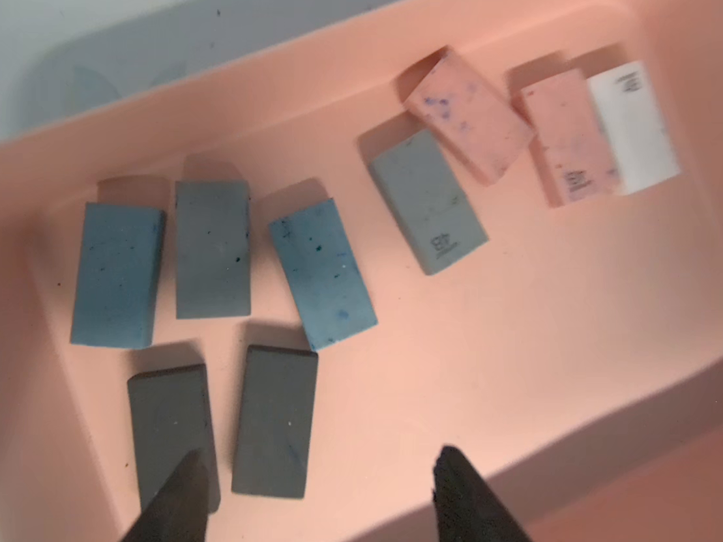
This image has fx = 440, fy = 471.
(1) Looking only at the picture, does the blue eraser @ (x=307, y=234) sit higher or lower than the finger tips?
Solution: Higher.
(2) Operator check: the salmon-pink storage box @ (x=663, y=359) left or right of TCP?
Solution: Right.
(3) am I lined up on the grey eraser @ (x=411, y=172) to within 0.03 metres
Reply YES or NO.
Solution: NO.
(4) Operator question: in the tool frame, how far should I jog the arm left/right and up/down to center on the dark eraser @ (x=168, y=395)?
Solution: 0.051 metres to the left; 0.031 metres down.
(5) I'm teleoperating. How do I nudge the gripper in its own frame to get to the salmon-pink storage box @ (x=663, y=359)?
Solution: 0.135 metres to the right; 0.040 metres down; 0.066 metres forward.
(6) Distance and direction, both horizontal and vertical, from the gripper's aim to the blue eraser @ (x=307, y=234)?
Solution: 0.005 metres to the left; 0.009 metres up.
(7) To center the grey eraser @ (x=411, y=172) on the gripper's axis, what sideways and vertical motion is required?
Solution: 0.033 metres to the right; 0.026 metres up.
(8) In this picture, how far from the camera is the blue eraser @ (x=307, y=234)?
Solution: 0.156 metres.
